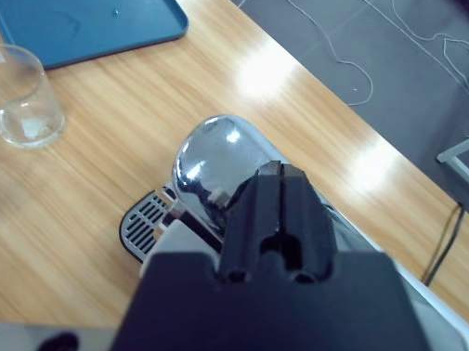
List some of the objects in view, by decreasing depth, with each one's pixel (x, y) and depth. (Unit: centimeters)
- black cable: [452, 216]; 47.7 cm
- black cable: [428, 277]; 40.8 cm

